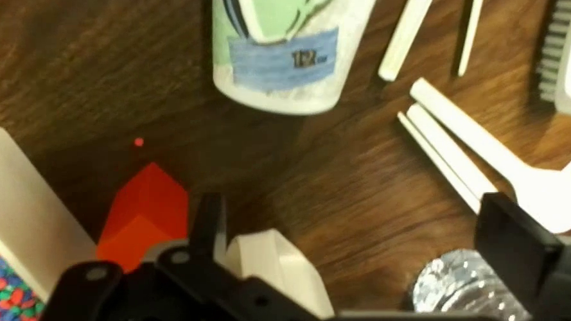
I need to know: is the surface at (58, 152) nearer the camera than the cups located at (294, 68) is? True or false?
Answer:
False
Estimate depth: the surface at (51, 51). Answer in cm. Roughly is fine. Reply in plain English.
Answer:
Around 23 centimeters.
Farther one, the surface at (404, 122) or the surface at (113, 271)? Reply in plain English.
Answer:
The surface at (404, 122) is the more distant one.
